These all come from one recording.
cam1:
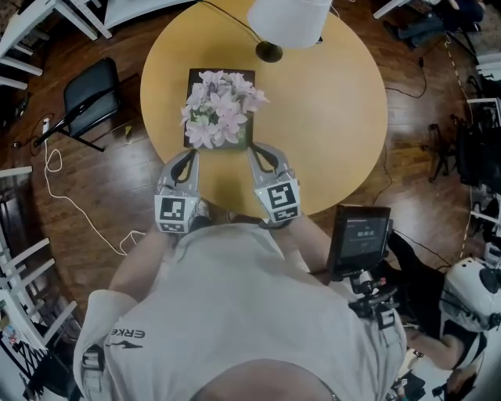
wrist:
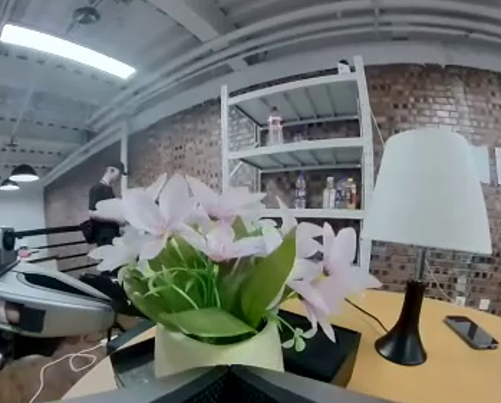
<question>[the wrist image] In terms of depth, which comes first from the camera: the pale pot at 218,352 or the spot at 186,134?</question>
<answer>the pale pot at 218,352</answer>
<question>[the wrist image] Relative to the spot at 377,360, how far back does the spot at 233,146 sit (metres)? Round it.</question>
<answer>2.0 metres</answer>
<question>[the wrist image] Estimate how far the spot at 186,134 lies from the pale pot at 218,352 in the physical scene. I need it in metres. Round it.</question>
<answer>2.8 metres</answer>
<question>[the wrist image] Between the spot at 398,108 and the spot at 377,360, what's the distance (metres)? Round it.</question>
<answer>2.0 metres</answer>
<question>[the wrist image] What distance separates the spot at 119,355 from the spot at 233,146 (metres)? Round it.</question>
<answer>2.2 metres</answer>
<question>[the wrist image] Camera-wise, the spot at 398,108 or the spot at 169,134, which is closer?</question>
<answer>the spot at 398,108</answer>
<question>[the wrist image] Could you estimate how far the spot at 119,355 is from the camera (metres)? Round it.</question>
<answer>0.2 metres</answer>
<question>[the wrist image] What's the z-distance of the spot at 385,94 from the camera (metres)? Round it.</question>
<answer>1.7 metres</answer>
